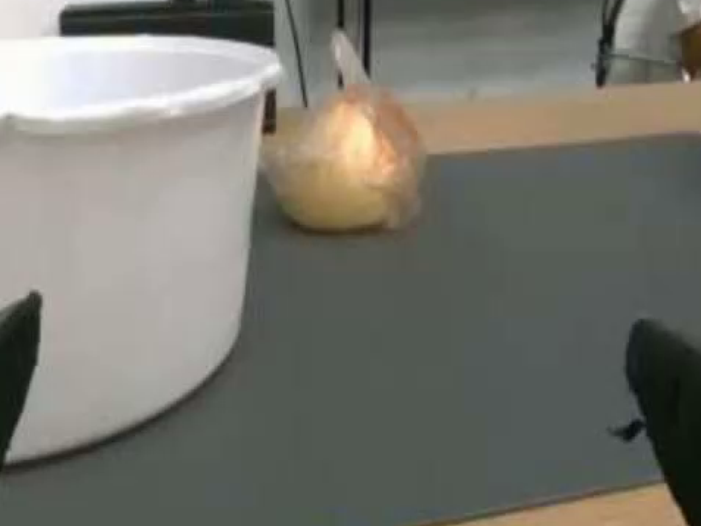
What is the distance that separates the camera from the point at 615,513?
0.22 metres

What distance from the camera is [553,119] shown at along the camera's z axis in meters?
0.73

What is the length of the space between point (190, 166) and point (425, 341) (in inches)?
5.07

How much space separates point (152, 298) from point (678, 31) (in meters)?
2.27

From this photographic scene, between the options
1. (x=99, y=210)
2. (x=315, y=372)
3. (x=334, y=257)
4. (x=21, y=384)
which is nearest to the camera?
(x=21, y=384)

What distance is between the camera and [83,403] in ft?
0.74

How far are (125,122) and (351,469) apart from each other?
0.358ft

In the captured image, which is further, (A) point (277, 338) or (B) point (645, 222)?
(B) point (645, 222)

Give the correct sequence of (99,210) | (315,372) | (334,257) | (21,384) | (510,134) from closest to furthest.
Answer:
(21,384) < (99,210) < (315,372) < (334,257) < (510,134)

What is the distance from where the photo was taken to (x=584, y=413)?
0.874ft

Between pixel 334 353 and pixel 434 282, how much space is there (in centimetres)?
8.3

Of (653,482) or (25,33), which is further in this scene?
(25,33)

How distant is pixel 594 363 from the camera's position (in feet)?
0.98

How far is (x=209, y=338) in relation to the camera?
266 millimetres

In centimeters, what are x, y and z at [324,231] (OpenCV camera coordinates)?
(-1.7, -1.4, 42.6)

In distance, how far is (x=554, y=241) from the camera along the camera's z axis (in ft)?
1.39

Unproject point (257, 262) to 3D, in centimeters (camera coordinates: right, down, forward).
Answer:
(-5.1, 0.0, 39.0)

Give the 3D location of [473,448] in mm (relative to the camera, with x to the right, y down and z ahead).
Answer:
(41, 48, 246)

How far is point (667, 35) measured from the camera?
7.628 feet

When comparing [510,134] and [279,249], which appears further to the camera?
[510,134]

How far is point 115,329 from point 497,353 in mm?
160

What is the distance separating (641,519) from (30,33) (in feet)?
2.30

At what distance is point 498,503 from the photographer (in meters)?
0.22
